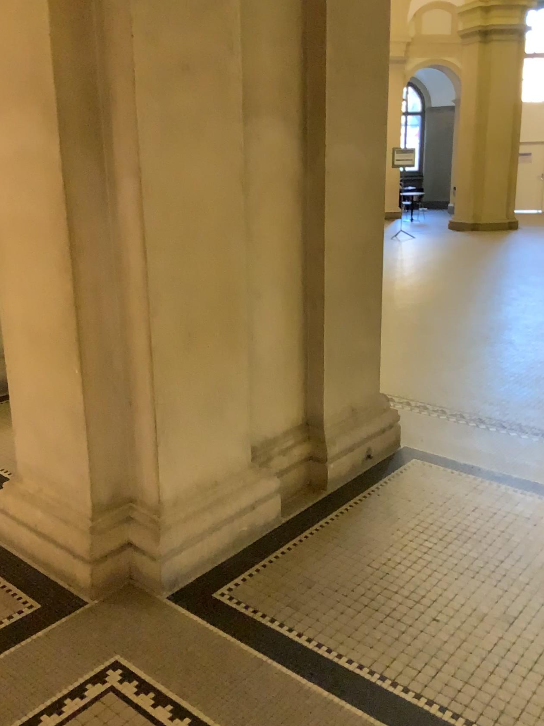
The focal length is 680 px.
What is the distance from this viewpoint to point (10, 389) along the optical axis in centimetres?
279

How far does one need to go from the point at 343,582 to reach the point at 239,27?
2.17 meters

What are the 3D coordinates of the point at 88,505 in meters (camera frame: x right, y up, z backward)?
(-0.69, -0.53, -2.58)

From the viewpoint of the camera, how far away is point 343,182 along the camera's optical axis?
3.24 meters

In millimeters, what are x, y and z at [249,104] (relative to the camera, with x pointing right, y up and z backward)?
(-92, 1057, -2760)

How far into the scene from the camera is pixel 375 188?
3440mm

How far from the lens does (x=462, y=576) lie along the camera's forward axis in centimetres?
269

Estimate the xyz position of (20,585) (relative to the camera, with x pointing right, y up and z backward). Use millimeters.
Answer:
(-971, -859, -2662)

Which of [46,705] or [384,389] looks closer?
[46,705]

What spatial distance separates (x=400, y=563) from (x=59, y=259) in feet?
5.80

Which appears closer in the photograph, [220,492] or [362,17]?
[220,492]

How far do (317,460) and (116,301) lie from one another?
1.41m

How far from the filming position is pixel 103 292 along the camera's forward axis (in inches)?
96.7

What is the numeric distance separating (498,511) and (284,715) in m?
1.54

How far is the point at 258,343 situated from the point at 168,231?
2.63 feet

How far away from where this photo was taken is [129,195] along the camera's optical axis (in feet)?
7.77

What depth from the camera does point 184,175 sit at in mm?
2453

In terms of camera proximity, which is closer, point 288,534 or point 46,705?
point 46,705

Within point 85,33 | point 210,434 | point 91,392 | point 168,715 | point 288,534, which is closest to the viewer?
point 168,715

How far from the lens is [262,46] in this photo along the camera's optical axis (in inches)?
109

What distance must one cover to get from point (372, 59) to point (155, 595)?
2.57m

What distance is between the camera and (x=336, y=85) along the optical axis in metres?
3.06

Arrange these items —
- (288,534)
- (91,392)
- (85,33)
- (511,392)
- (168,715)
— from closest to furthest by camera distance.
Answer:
1. (168,715)
2. (85,33)
3. (91,392)
4. (288,534)
5. (511,392)
